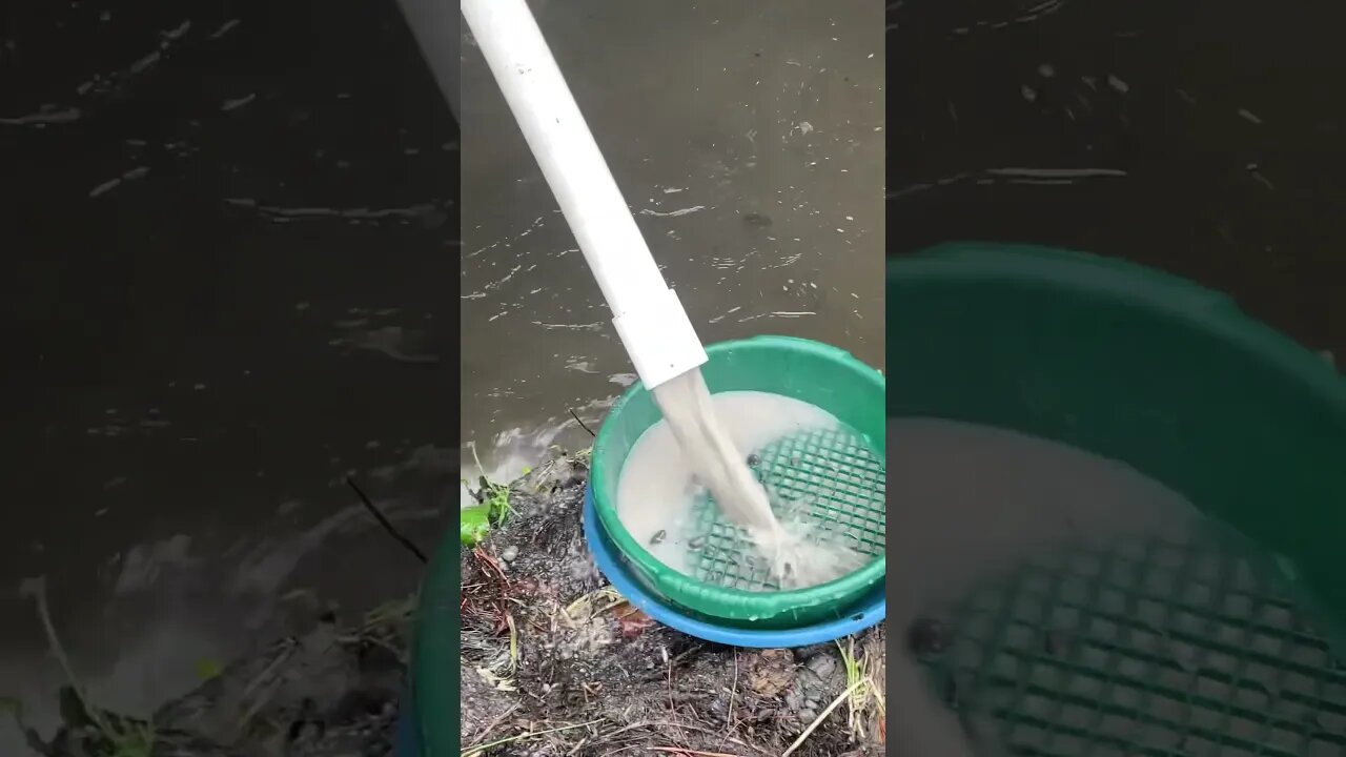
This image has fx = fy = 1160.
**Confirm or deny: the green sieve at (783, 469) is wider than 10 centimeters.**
yes

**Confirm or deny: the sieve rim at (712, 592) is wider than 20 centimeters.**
yes

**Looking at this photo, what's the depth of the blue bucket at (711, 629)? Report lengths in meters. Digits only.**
1.153

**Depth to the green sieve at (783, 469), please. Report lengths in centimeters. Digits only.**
131.4

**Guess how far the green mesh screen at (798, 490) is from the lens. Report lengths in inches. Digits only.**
50.8

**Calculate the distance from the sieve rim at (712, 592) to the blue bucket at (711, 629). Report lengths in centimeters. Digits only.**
5.1

